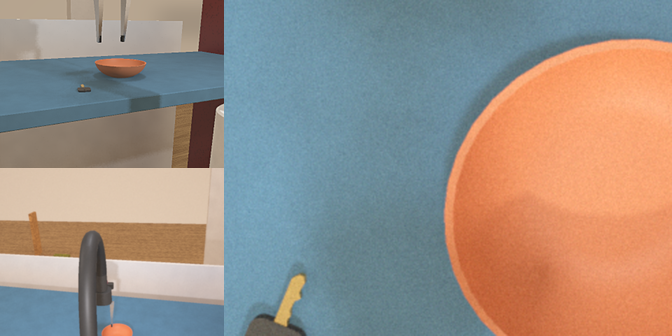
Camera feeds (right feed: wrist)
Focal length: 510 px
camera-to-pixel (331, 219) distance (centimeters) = 23.1
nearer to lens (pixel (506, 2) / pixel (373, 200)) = pixel (506, 2)
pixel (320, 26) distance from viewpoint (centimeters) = 20.8
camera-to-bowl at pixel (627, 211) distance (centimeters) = 20.8
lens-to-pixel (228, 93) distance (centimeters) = 22.1
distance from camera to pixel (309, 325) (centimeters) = 24.7
